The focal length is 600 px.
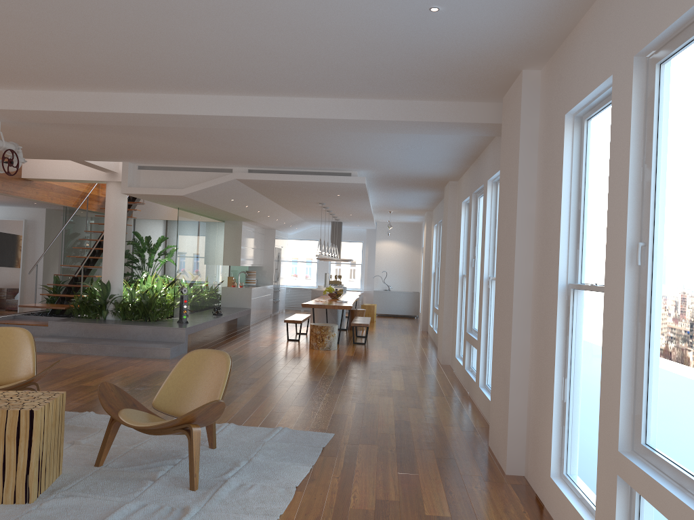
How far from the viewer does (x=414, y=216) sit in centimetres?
1501

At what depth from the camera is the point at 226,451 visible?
171 inches

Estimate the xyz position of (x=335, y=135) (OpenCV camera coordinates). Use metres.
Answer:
(-0.11, -1.26, 6.08)

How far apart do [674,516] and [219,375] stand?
2.94m

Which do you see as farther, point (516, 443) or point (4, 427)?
point (516, 443)

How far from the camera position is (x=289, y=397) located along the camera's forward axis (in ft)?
20.4

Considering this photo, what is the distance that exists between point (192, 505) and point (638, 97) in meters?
3.03

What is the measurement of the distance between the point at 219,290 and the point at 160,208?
101 inches

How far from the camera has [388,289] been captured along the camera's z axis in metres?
17.3

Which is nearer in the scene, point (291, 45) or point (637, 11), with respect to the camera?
point (637, 11)

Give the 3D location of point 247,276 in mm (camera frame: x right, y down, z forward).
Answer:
(-2463, 412, 14909)

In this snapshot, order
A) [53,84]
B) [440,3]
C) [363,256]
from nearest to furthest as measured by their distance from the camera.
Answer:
[440,3]
[53,84]
[363,256]

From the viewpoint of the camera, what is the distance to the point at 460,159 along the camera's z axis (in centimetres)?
710

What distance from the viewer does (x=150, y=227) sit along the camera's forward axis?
551 inches

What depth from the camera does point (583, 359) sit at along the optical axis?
325 cm

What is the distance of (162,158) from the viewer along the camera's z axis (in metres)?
7.99

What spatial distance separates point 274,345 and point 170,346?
2.09 metres

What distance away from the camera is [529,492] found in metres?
3.81

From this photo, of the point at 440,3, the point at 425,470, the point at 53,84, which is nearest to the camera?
the point at 440,3

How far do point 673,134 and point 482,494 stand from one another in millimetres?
2441

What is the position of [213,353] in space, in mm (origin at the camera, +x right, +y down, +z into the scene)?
(-962, 673, 4340)

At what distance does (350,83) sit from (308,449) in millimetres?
2799

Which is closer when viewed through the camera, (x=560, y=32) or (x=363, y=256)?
(x=560, y=32)
